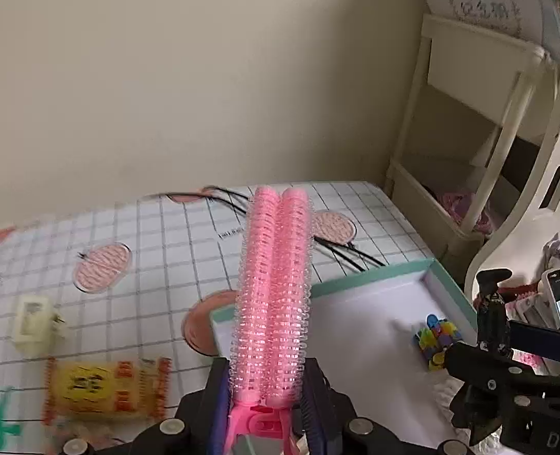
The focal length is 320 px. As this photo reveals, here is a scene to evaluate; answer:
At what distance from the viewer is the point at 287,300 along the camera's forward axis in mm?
117

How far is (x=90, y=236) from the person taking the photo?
1.051 ft

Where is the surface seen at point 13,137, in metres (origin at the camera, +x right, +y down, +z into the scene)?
(-0.365, -0.150, 0.316)

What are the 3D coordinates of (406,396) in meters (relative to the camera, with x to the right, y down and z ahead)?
(0.101, 0.126, 0.207)

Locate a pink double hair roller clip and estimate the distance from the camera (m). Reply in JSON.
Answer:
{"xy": [271, 293], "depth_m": 0.119}

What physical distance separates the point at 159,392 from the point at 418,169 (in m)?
0.54

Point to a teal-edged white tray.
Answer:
[315,288]

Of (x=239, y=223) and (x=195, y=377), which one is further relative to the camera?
(x=239, y=223)

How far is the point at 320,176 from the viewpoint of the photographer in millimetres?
525

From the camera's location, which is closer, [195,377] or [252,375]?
[252,375]

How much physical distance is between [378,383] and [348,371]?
0.03 metres

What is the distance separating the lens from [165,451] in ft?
0.19

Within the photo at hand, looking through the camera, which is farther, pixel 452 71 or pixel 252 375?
pixel 452 71

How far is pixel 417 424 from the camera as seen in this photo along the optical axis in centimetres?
18.9

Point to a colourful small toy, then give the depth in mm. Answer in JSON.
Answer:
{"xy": [436, 340], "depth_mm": 222}

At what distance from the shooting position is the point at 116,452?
60 millimetres

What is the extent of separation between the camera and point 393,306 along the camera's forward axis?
276 mm

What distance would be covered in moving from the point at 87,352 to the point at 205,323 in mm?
107

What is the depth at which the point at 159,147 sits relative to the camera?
41.6cm

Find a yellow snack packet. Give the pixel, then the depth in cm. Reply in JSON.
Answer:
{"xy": [103, 389], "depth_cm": 16.9}

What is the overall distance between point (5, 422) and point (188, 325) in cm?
18.9
